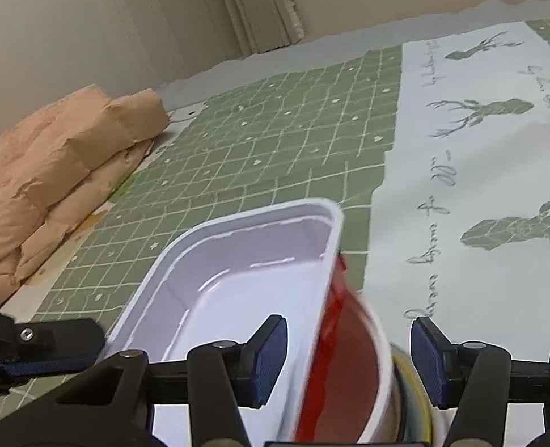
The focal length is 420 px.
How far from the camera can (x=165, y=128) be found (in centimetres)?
99.9

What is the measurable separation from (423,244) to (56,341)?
1.050ft

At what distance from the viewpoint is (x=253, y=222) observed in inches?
8.28

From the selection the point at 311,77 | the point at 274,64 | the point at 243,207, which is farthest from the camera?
the point at 274,64

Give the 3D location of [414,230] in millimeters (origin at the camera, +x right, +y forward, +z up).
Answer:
(136, 399, -6)

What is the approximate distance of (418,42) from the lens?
0.882 m

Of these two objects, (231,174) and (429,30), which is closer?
(231,174)

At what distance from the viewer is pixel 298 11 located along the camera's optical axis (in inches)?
81.09

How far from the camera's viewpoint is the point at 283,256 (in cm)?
21.3

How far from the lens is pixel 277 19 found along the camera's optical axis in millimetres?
2058

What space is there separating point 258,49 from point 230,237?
2.167m

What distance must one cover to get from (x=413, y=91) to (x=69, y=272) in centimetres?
64.8

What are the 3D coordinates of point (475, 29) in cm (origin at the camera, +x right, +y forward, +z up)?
(45.4, 84.3, 46.5)

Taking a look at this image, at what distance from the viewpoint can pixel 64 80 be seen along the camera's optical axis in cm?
129.6

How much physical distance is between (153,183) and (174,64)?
1.244 m

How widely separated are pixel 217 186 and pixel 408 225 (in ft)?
1.135

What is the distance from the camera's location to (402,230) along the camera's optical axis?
0.403m

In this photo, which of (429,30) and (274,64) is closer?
(429,30)

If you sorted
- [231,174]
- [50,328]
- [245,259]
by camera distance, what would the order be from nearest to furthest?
[50,328] < [245,259] < [231,174]

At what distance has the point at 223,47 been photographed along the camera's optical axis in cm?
217.4

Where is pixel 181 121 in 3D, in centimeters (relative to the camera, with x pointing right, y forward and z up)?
(-24.8, 106.7, 26.1)

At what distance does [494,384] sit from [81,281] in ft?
2.079

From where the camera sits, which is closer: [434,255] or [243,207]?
[434,255]
